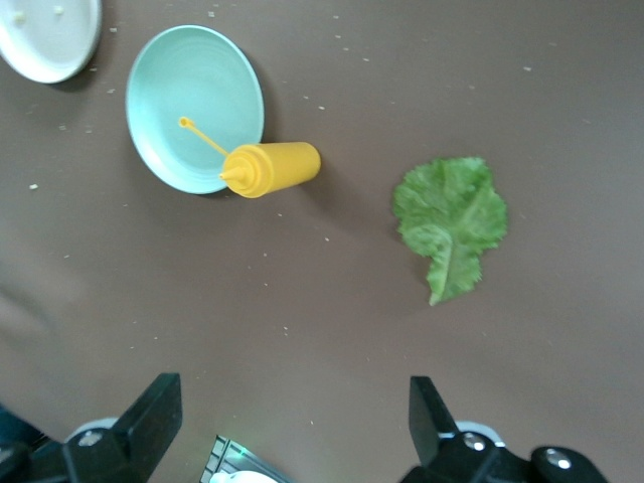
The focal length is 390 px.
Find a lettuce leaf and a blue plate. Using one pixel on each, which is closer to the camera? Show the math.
Lettuce leaf: pixel (450, 211), depth: about 42.8 cm
Blue plate: pixel (191, 72), depth: about 48.7 cm
Compare the depths: 42.8 < 48.7
Closer: lettuce leaf
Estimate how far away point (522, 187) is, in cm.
40.6
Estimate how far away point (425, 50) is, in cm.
40.3
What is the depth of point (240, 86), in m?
0.467
